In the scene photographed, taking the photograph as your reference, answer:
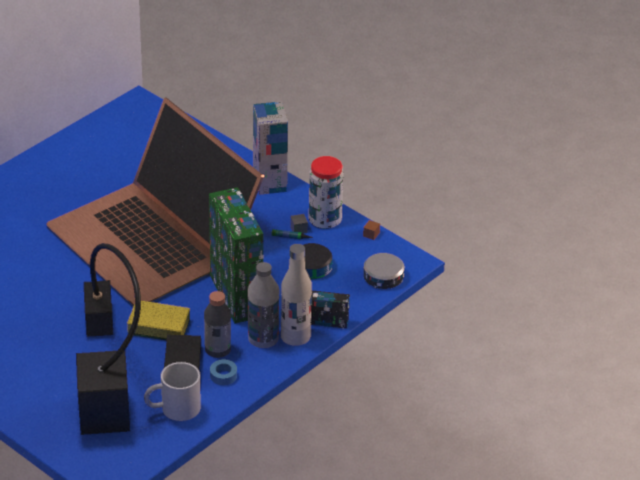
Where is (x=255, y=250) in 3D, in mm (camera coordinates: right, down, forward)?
(-129, 21, 4033)

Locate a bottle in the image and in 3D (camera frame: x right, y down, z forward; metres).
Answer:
(296,300), at (-0.047, 0.120, 4.015)

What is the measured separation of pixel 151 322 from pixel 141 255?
23.7 cm

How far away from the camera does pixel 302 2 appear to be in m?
6.605

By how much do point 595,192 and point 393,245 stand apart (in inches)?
65.37

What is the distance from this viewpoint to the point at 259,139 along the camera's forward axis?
4.369 meters

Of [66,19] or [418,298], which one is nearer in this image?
[66,19]

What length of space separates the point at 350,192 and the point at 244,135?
41.1 cm

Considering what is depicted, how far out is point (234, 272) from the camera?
4.050 meters

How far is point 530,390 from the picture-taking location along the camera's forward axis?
17.141 ft

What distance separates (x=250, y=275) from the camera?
4070 mm

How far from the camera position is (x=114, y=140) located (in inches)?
181.44

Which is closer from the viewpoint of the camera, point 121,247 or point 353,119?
point 121,247

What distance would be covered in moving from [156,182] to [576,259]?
1.632 meters

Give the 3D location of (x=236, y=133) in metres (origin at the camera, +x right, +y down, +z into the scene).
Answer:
(-0.250, -0.319, 6.048)

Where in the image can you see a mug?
[178,391]

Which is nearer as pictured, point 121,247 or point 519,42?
point 121,247

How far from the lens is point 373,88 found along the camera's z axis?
6.242 m

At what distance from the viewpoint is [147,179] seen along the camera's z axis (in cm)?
443.6
